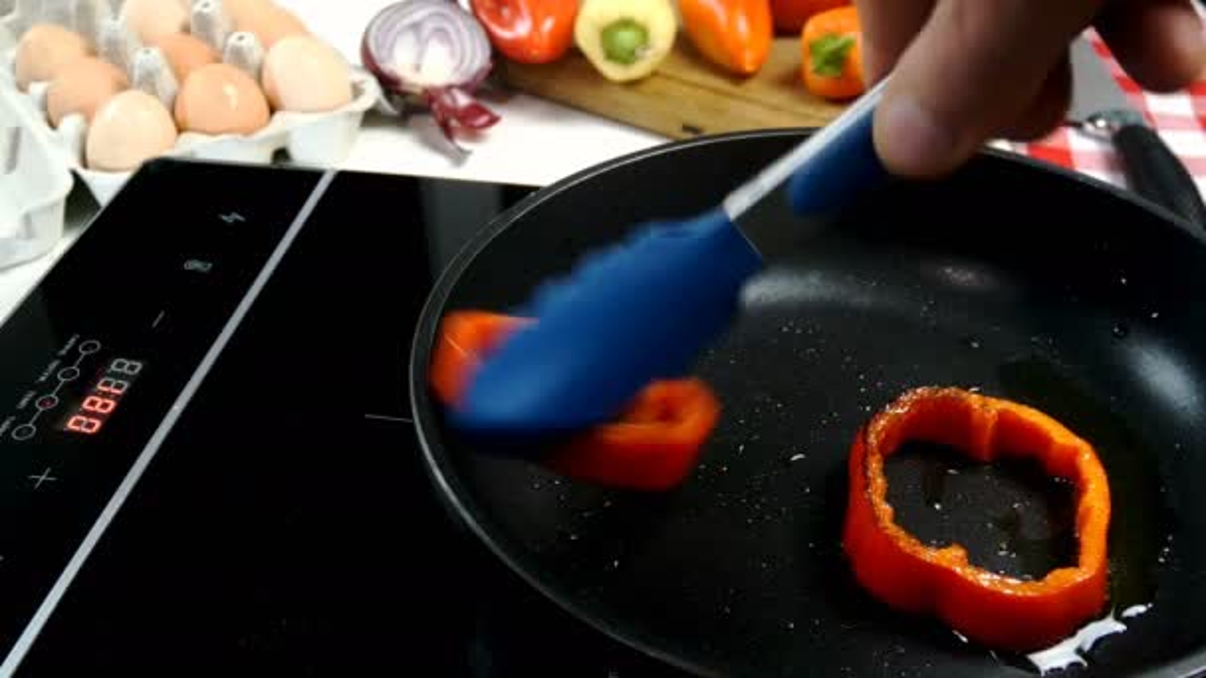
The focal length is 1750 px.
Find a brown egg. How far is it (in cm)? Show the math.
Position in the image: (221, 102)
Edge pixels: (177, 98), (268, 110)
Size in the image = √((268 − 177)² + (110 − 98)²) = 92 px
Actual size ≈ 4.1 cm
Depth = focal length × actual size / size in the image = 1750 × 4.1 / 92 = 78.0 cm
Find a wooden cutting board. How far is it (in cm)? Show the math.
Position in the image: (681, 92)
Edge pixels: (502, 76), (840, 108)
Size in the image = √((840 − 502)² + (108 − 76)²) = 340 px
Actual size ≈ 16.4 cm
Depth = focal length × actual size / size in the image = 1750 × 16.4 / 340 = 84.4 cm
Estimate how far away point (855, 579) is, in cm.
61.0
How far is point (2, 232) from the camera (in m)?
0.735
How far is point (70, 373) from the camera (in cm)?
66.8
